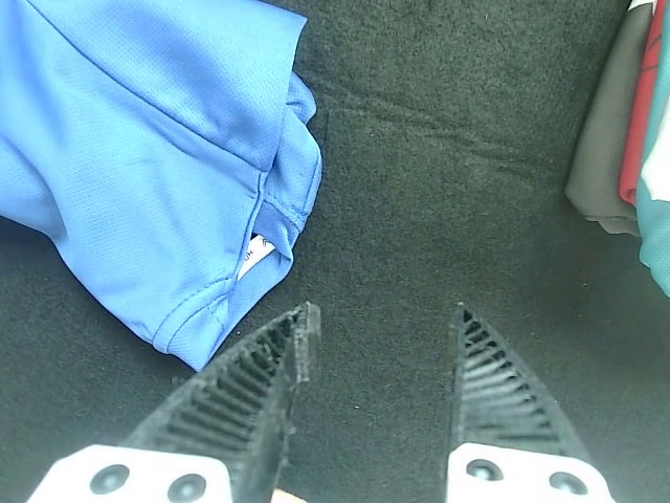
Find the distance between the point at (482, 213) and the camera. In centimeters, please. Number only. 25
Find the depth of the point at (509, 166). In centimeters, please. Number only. 25
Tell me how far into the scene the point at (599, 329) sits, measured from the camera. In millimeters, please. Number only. 258
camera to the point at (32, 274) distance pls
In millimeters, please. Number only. 240
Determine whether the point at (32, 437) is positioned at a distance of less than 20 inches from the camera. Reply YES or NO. YES.
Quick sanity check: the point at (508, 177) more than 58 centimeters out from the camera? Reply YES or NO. NO.
